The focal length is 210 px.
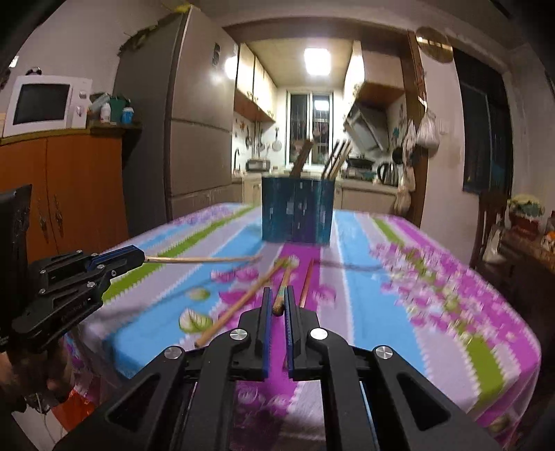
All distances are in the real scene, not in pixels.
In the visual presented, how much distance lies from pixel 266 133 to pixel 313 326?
3.64 metres

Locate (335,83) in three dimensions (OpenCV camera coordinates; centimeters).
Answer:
(93.5, -241.2, 266.1)

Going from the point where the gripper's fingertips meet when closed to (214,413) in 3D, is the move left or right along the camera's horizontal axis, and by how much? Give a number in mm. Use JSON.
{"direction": "left", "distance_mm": 17}

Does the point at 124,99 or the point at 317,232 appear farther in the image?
the point at 124,99

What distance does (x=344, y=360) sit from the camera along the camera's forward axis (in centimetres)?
6.0

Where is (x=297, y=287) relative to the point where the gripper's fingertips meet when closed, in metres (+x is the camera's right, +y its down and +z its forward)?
(0.028, 0.033, 0.151)

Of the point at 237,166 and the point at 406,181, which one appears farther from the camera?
the point at 237,166

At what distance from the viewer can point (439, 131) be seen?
3.304 feet

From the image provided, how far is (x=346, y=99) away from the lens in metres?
2.39

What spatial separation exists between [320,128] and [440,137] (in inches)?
98.52

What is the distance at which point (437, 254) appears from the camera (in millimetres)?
381

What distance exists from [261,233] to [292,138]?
3.30 meters

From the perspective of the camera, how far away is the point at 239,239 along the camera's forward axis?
0.46m

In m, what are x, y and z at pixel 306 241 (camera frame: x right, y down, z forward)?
(0.061, 0.011, 0.431)

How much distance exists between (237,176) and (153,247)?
1.43 meters

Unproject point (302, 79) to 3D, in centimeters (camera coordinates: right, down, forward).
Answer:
(40.4, -242.7, 264.1)

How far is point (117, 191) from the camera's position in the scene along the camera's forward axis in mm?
764

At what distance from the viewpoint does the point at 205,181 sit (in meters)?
1.05

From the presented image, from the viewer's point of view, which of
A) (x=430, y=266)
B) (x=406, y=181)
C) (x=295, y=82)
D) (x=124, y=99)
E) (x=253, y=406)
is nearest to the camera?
(x=253, y=406)

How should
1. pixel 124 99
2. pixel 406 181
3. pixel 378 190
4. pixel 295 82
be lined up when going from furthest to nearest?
pixel 295 82
pixel 378 190
pixel 406 181
pixel 124 99

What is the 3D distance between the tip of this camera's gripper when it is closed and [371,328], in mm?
136

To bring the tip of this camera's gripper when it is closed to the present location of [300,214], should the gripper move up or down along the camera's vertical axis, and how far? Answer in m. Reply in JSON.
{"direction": "up", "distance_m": 0.079}

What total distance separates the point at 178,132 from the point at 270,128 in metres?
2.82

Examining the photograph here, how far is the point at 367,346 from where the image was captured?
0.565ft

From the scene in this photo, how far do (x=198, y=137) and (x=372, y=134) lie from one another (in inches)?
70.79

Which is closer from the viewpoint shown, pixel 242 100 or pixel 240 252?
pixel 240 252

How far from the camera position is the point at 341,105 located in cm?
295.3
